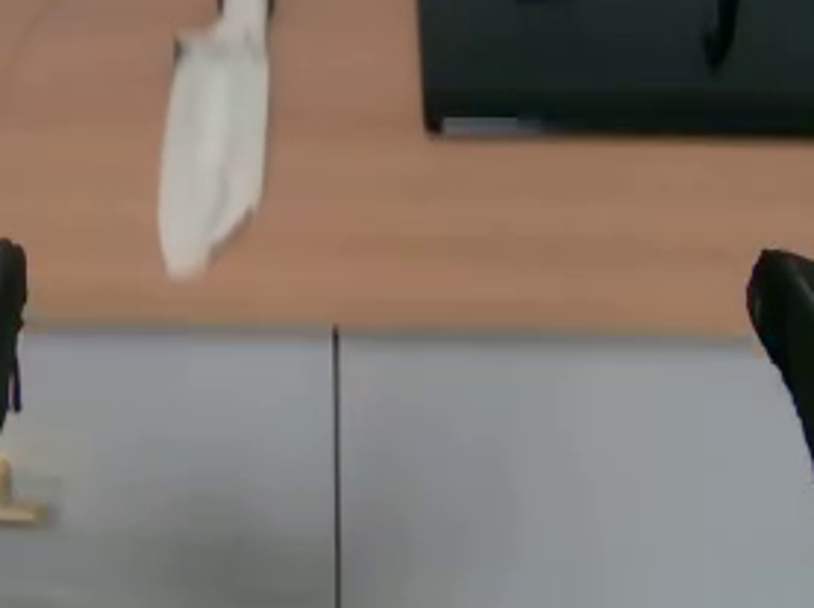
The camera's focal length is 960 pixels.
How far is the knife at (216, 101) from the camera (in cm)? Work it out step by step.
Real size ≈ 4.0 cm
Edge pixels: (168, 97), (268, 106)
Apparent size = √((268 − 168)² + (106 − 97)²) = 100 px
Depth = focal length × real size ÷ apparent size = 960 × 4.0 ÷ 100 = 38.4 cm
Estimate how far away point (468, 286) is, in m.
0.325
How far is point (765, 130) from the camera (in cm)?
38.3
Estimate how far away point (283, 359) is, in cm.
33.7
